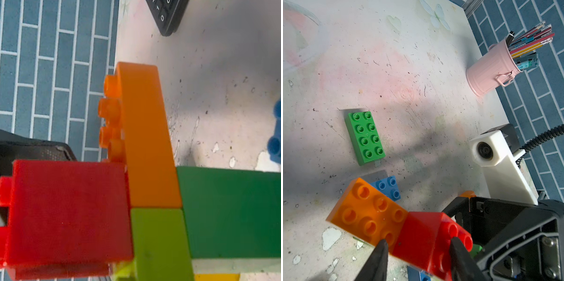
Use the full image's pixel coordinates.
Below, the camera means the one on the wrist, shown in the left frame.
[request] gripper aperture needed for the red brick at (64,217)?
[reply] 1.5 inches
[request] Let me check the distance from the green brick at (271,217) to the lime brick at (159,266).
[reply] 1.9 inches
